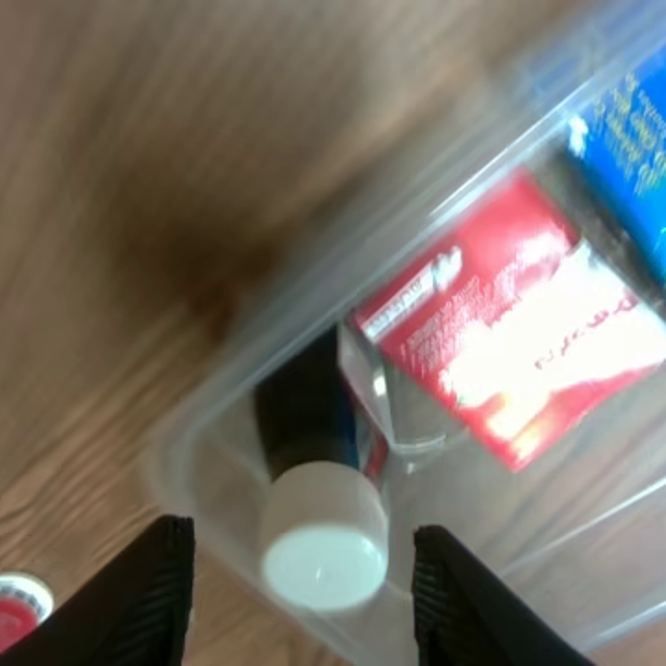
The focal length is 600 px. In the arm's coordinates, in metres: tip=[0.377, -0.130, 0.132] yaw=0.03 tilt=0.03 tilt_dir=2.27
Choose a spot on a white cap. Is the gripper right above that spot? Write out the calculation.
White cap: pixel (324, 520)
Going straight down, the gripper lands at: (304, 265)
Offset right in the image ≈ 0.006 m
Offset up in the image ≈ -0.020 m
Image right, in the arm's axes = (cos(yaw), sin(yaw)) = (cos(0.03), sin(0.03)) = (1.000, 0.030)
Image up, in the arm's axes = (-sin(yaw), cos(yaw)) = (-0.030, 1.000)
Move = offset right × image right + offset up × image up = 0.006 × (1.000, 0.030) + (-0.020) × (-0.030, 1.000) = (0.007, -0.020) m
Goal = tip + move = (0.377, -0.130) + (0.007, -0.020) = (0.384, -0.150) m
Length of the move = √(0.007² + (-0.020)²) = 0.021 m
Lined up (within 0.02 m)? 0.021 ≥ 0.02, so no
